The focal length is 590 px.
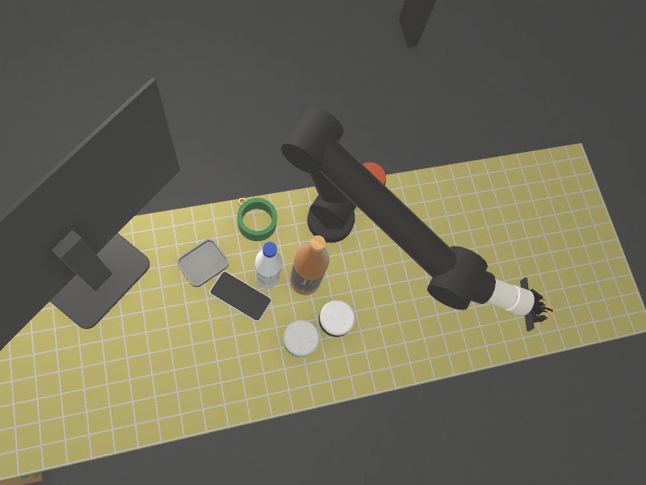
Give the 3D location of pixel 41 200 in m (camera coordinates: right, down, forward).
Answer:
(-0.477, -0.072, 1.004)

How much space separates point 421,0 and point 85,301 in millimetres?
1909

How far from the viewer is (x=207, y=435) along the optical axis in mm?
2158

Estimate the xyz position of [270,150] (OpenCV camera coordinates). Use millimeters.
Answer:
(-223, -393, 2542)

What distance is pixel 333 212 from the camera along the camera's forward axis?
133.7 centimetres

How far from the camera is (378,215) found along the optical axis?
1194 millimetres

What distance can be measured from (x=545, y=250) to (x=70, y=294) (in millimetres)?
1198

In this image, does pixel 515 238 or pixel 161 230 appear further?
pixel 515 238

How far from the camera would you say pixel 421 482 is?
7.190 feet

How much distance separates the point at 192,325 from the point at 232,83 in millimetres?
1516

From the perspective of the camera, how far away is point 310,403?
4.527ft

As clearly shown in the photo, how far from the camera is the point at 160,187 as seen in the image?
1.39 m

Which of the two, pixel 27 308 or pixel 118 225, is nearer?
pixel 27 308

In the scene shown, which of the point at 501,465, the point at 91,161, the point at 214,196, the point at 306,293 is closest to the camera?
the point at 91,161

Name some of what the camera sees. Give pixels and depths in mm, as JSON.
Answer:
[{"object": "monitor", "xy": [89, 212], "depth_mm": 1174}, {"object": "phone", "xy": [241, 296], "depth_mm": 1432}, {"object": "can", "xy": [301, 338], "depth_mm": 1390}, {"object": "tray", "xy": [203, 263], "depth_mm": 1452}]

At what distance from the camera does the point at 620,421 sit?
7.701 ft

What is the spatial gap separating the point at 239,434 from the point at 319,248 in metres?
1.24

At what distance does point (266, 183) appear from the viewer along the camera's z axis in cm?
249.2
